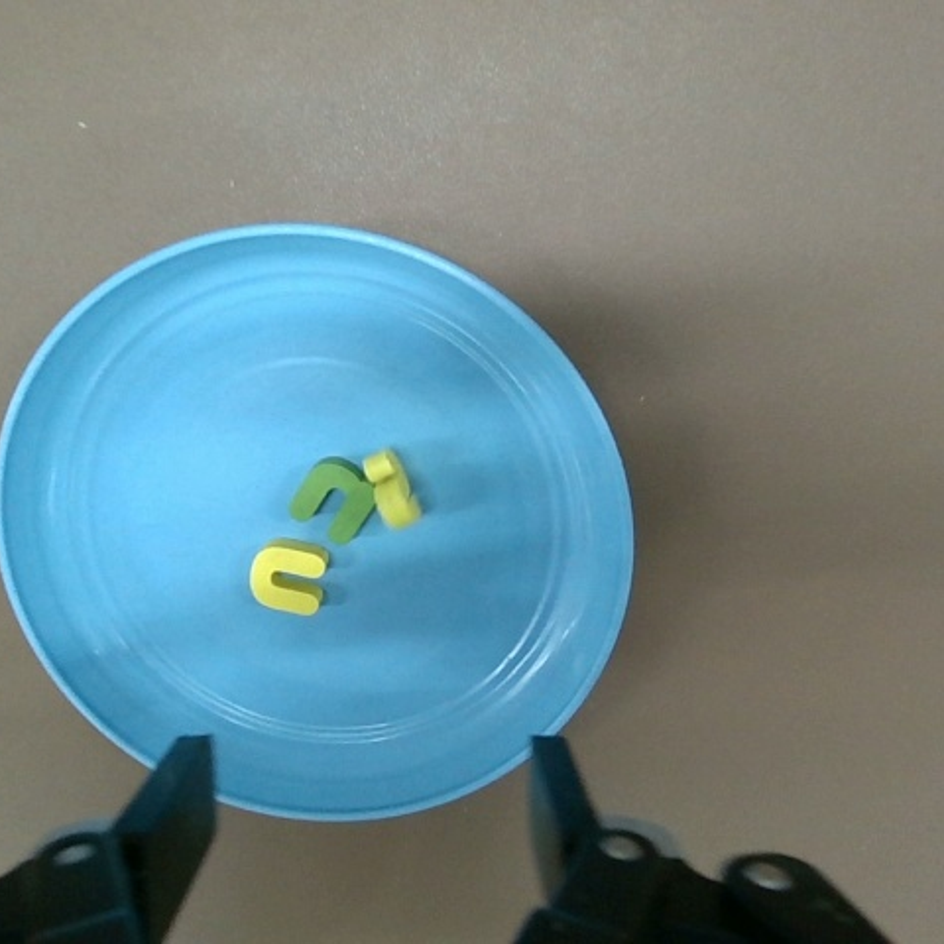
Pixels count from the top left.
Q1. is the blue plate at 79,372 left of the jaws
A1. Yep

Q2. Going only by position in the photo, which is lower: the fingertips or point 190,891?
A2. Point 190,891

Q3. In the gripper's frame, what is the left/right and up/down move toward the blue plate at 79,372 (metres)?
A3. Left by 0.091 metres and up by 0.089 metres

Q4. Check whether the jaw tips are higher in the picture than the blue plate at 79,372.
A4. Nope

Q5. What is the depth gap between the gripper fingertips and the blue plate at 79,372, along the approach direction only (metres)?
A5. About 0.070 metres

